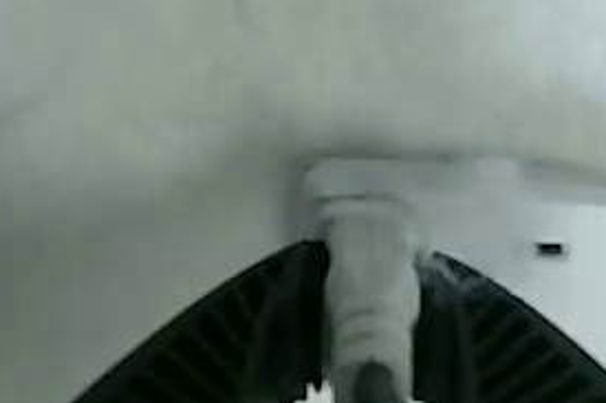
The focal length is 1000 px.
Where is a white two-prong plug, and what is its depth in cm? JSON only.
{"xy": [364, 307], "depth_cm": 12.0}
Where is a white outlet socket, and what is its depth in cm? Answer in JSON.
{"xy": [543, 234], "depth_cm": 13.6}
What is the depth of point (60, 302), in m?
0.139
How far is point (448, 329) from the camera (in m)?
0.121
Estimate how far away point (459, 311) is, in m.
0.121
